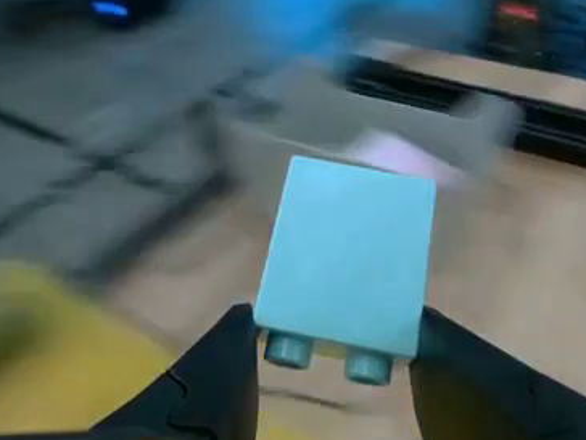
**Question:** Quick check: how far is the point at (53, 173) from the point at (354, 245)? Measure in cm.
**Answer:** about 221.3 cm

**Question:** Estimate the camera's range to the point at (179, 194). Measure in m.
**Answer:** about 0.426 m

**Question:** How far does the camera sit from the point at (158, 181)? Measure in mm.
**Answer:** about 2011 mm

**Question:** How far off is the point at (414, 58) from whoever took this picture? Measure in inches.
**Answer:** about 26.5 in

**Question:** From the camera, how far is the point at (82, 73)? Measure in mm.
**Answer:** about 2841 mm

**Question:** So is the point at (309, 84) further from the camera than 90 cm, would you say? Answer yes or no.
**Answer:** no

